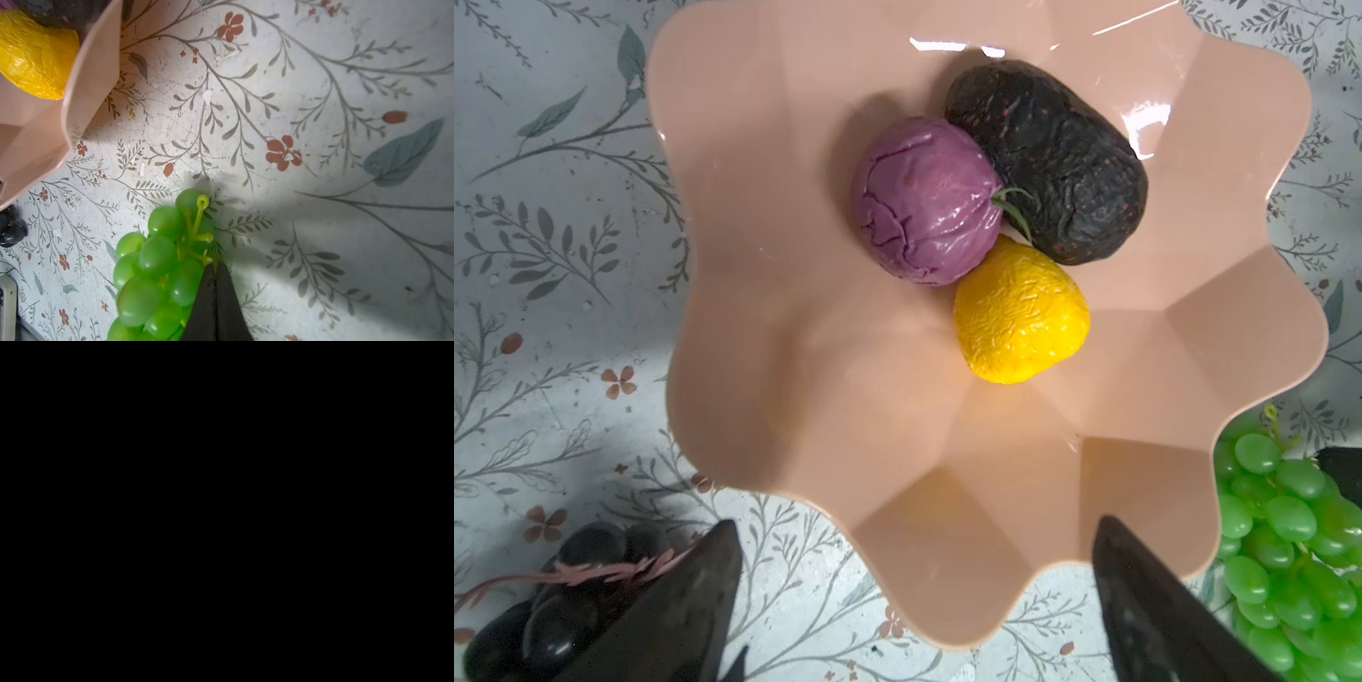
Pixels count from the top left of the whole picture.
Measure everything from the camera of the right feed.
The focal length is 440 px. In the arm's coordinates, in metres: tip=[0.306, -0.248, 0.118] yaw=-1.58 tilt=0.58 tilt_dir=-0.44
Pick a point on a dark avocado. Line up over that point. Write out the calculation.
Dark avocado: pixel (1045, 160)
Spot straight below the gripper: (862, 454)
Error right in the picture ~ 0.064 m
Error up in the picture ~ 0.100 m
Picture right, in the arm's axes = (cos(yaw), sin(yaw)) = (cos(-1.58), sin(-1.58)) = (-0.009, -1.000)
Picture up, in the arm's axes = (-sin(yaw), cos(yaw)) = (1.000, -0.009)
Move = error right * picture right + error up * picture up = 0.064 * (-0.009, -1.000) + 0.100 * (1.000, -0.009) = (0.099, -0.065) m
New position = tip + move = (0.306, -0.248) + (0.099, -0.065) = (0.405, -0.313) m
Length of the move = sqrt(0.099**2 + (-0.065)**2) = 0.118 m
Lined up to begin with (within 0.02 m)? 0.118 >= 0.02, so no
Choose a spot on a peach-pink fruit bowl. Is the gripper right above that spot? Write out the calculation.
Peach-pink fruit bowl: pixel (830, 376)
Spot straight below the gripper: (862, 454)
Error right in the picture ~ -0.010 m
Error up in the picture ~ 0.025 m
Picture right, in the arm's axes = (cos(yaw), sin(yaw)) = (cos(-1.58), sin(-1.58)) = (-0.009, -1.000)
Picture up, in the arm's axes = (-sin(yaw), cos(yaw)) = (1.000, -0.009)
Move = error right * picture right + error up * picture up = -0.010 * (-0.009, -1.000) + 0.025 * (1.000, -0.009) = (0.025, 0.010) m
New position = tip + move = (0.306, -0.248) + (0.025, 0.010) = (0.331, -0.238) m
Length of the move = sqrt(0.025**2 + 0.010**2) = 0.027 m
Lined up (within 0.02 m)? 0.027 >= 0.02, so no
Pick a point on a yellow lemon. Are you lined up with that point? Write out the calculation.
Yellow lemon: pixel (1023, 308)
Spot straight below the gripper: (862, 454)
Error right in the picture ~ 0.056 m
Error up in the picture ~ 0.049 m
Picture right, in the arm's axes = (cos(yaw), sin(yaw)) = (cos(-1.58), sin(-1.58)) = (-0.009, -1.000)
Picture up, in the arm's axes = (-sin(yaw), cos(yaw)) = (1.000, -0.009)
Move = error right * picture right + error up * picture up = 0.056 * (-0.009, -1.000) + 0.049 * (1.000, -0.009) = (0.048, -0.056) m
New position = tip + move = (0.306, -0.248) + (0.048, -0.056) = (0.354, -0.304) m
Length of the move = sqrt(0.048**2 + (-0.056)**2) = 0.074 m
Lined up (within 0.02 m)? 0.074 >= 0.02, so no
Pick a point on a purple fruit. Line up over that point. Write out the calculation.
Purple fruit: pixel (924, 199)
Spot straight below the gripper: (862, 454)
Error right in the picture ~ 0.017 m
Error up in the picture ~ 0.082 m
Picture right, in the arm's axes = (cos(yaw), sin(yaw)) = (cos(-1.58), sin(-1.58)) = (-0.009, -1.000)
Picture up, in the arm's axes = (-sin(yaw), cos(yaw)) = (1.000, -0.009)
Move = error right * picture right + error up * picture up = 0.017 * (-0.009, -1.000) + 0.082 * (1.000, -0.009) = (0.082, -0.018) m
New position = tip + move = (0.306, -0.248) + (0.082, -0.018) = (0.388, -0.266) m
Length of the move = sqrt(0.082**2 + (-0.018)**2) = 0.084 m
Lined up to begin with (within 0.02 m)? 0.084 >= 0.02, so no
